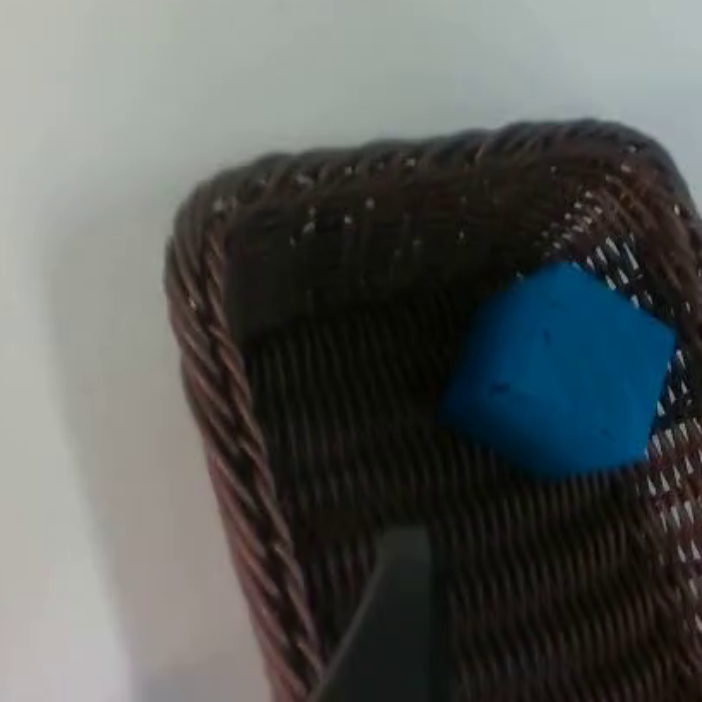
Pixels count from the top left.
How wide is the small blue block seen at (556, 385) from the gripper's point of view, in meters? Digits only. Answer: 0.067
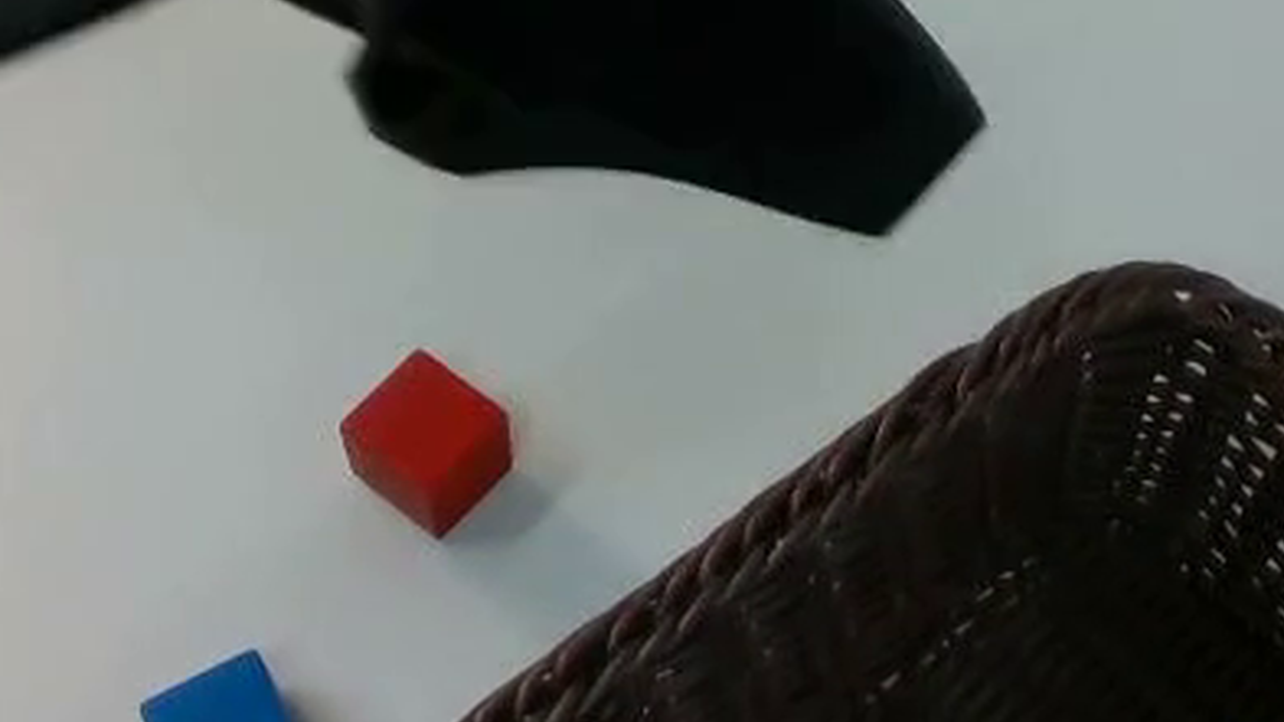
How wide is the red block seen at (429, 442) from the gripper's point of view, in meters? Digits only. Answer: 0.037
